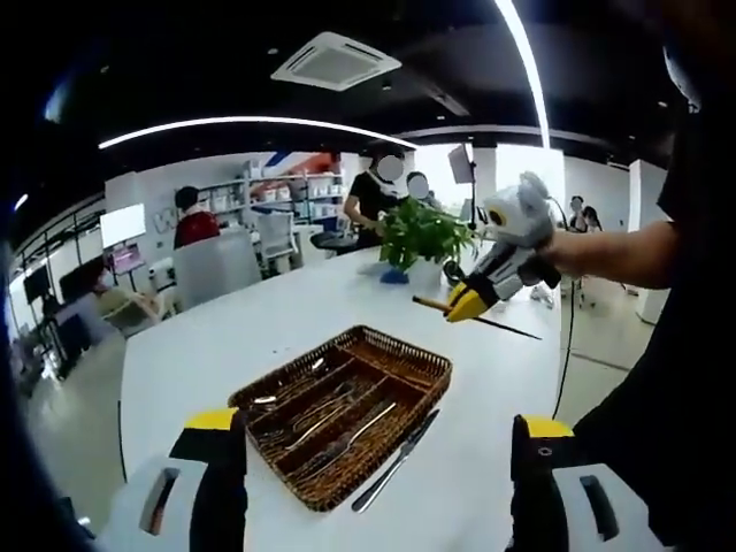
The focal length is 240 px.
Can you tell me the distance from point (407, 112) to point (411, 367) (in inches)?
188.21

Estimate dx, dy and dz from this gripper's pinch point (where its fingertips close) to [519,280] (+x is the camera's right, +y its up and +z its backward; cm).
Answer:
(15.5, 7.0, -11.2)

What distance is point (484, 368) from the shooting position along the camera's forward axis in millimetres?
479

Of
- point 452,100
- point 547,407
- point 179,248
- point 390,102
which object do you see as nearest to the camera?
point 547,407

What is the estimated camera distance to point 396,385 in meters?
0.410

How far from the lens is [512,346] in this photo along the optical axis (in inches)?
21.27

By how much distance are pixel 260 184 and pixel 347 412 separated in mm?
5596

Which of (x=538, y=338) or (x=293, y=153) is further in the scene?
(x=293, y=153)

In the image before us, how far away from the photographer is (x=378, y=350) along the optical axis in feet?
1.807

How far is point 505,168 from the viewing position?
12.706 ft

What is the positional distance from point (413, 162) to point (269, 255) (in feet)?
14.120

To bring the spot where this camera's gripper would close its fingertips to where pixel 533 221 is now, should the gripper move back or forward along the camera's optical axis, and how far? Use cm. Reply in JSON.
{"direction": "forward", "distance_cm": 8.8}

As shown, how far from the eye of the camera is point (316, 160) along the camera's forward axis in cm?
517.4

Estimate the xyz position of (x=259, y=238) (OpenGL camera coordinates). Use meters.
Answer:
(-1.514, 0.740, -2.681)

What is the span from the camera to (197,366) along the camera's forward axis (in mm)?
469

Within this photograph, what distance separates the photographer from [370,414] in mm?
380

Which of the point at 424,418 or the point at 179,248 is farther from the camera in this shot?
the point at 179,248

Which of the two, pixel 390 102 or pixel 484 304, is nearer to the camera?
pixel 484 304

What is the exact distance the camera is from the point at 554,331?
0.577 m

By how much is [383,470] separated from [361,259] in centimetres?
115.7

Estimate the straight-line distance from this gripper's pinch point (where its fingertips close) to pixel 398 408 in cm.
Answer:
30.4

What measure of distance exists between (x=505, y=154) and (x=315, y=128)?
13.414ft

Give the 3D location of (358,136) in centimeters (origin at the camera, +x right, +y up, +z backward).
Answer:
(-57.1, 404.9, -506.4)

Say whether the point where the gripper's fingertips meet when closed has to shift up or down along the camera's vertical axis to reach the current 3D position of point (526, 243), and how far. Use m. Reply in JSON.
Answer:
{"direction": "up", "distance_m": 0.112}

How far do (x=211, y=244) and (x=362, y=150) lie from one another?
5.984m

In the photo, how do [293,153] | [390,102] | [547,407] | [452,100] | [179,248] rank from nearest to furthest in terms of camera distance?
1. [547,407]
2. [179,248]
3. [452,100]
4. [390,102]
5. [293,153]

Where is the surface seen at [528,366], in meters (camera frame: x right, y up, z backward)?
(0.338, -0.156, -0.466)
